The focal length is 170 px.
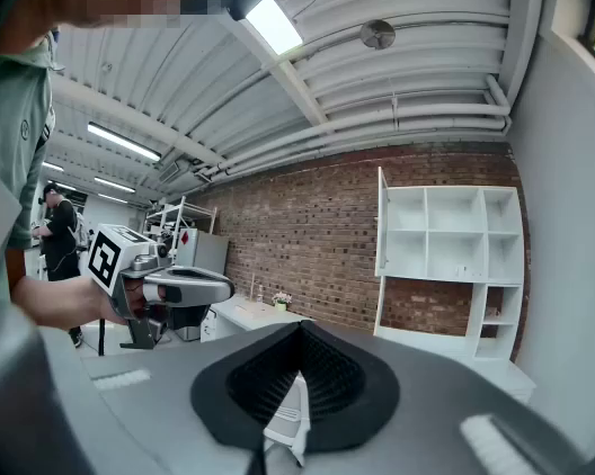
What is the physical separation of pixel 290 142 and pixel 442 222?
156.0 cm

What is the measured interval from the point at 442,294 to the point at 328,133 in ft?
5.740

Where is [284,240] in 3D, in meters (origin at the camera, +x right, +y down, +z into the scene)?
(-0.147, 0.031, 1.920)

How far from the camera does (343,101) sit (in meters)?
1.381

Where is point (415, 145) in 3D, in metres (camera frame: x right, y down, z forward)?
(1.117, -0.881, 1.312)

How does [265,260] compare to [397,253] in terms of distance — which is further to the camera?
[265,260]

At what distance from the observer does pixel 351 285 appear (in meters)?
1.450

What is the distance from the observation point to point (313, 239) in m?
1.725

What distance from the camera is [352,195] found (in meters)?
1.581

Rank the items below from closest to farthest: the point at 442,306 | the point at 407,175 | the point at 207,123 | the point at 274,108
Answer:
the point at 442,306 < the point at 407,175 < the point at 274,108 < the point at 207,123

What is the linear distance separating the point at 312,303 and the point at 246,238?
124.7 cm

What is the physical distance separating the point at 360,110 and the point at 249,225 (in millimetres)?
1901

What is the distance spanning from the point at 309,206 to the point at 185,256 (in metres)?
1.666

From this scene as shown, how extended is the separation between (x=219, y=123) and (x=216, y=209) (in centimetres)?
142.1

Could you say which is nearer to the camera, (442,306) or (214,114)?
(442,306)

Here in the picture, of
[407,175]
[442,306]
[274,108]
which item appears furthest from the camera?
[274,108]

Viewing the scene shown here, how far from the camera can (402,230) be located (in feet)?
3.404

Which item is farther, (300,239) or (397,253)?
(300,239)

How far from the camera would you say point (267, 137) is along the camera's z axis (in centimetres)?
207.1

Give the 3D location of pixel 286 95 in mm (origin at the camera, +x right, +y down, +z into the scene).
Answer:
(-114, -1411, 1401)

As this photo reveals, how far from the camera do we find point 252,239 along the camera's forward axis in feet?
7.192

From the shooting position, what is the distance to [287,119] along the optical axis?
1.728m

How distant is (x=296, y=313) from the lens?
1.677m
